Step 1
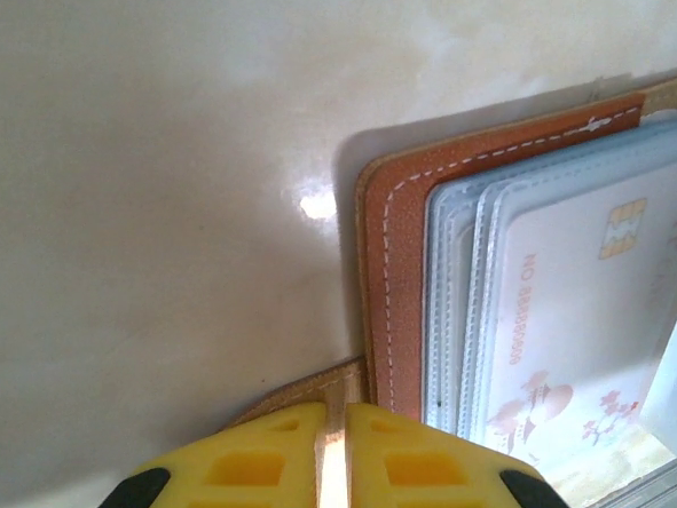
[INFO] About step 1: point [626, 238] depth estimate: 8.7 cm
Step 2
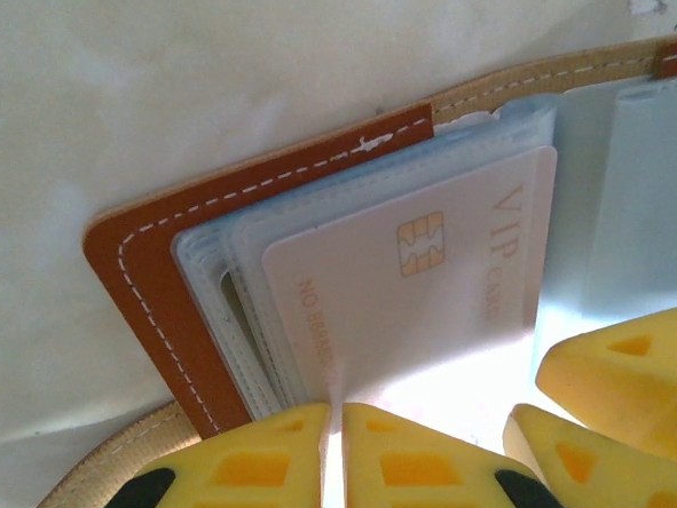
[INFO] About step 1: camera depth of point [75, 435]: 7.0 cm
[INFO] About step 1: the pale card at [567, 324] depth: 9.3 cm
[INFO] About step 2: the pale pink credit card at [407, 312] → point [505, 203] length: 2.7 cm
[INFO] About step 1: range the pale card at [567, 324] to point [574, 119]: 4.1 cm
